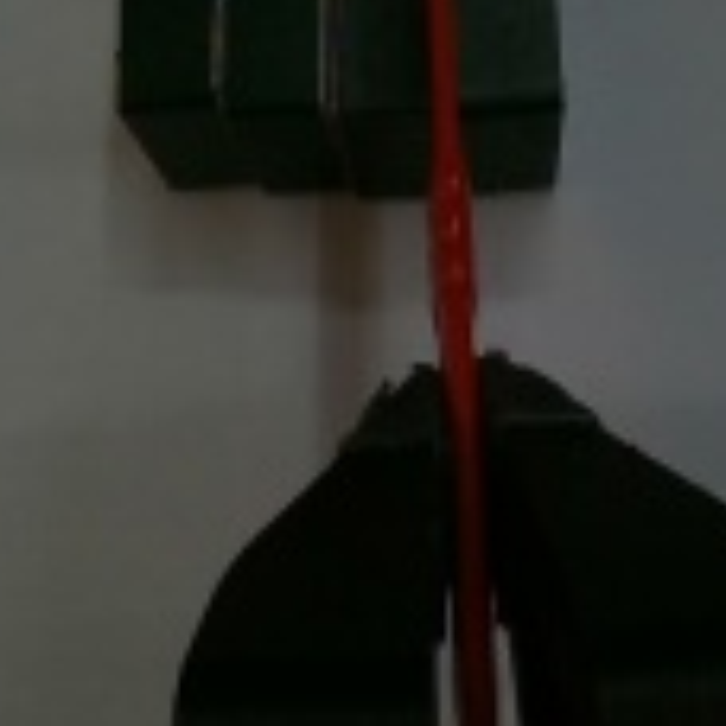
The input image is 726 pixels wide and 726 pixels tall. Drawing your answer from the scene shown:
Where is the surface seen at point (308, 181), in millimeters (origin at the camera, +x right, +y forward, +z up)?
(-10, 194, 27)

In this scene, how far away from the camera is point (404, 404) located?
0.116 meters

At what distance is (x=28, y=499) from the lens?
0.649 feet

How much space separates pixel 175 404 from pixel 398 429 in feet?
0.314

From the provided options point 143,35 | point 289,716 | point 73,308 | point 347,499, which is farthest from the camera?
point 73,308

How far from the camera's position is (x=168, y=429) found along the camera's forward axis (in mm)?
196

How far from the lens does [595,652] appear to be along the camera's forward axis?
0.246 feet

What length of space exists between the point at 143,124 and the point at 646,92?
3.84 inches

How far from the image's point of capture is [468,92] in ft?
0.545

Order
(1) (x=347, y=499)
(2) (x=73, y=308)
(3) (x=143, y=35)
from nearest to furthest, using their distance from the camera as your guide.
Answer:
(1) (x=347, y=499)
(3) (x=143, y=35)
(2) (x=73, y=308)

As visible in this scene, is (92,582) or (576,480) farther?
(92,582)

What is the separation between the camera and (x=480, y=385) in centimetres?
12.0

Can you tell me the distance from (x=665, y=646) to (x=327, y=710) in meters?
0.025

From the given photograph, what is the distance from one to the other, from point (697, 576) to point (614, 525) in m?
0.010

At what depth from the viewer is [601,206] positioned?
7.54 inches

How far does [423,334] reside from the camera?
7.59 inches

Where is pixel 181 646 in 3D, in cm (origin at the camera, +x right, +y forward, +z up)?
(-3.3, 19.0, -3.9)

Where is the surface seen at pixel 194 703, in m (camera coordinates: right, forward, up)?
(-0.012, 0.074, -0.018)

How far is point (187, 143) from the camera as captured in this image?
0.185m

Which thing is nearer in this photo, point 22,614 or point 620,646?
point 620,646

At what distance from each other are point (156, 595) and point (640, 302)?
0.329 feet
